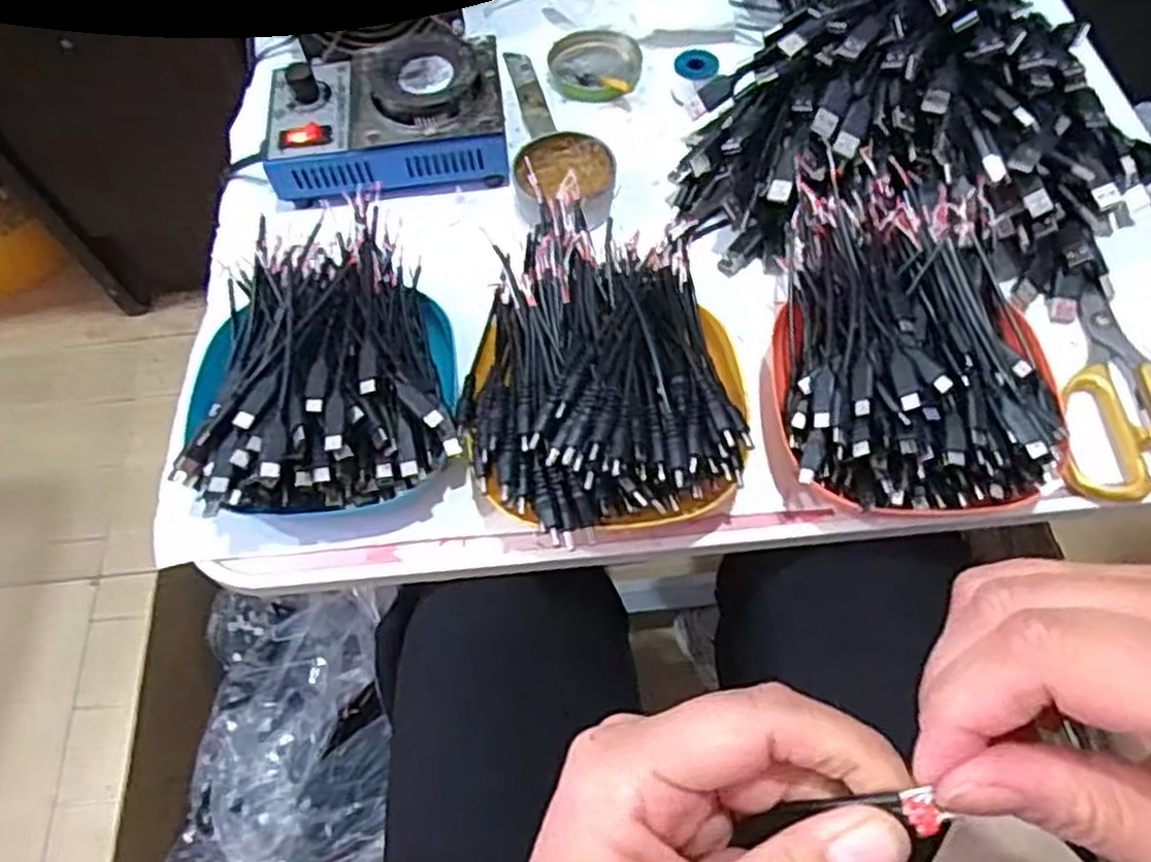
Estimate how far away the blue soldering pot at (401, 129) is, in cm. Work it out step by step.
Edge pixels: (263, 146), (505, 119)
Actual size ~ 15.7 cm
Size in the image = sqrt((505 - 263)**2 + (146 - 119)**2) = 244 px
Focal length ~ 810 px
Distance from the camera = focal length * actual size / size in the image = 810 * 15.7 / 244 = 52.1 cm
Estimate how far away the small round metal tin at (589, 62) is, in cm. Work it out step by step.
Edge pixels: (547, 66), (642, 66)
Actual size ~ 6.8 cm
Size in the image = 642 - 547 = 95 px
Distance from the camera = focal length * actual size / size in the image = 810 * 6.8 / 95 = 58.0 cm
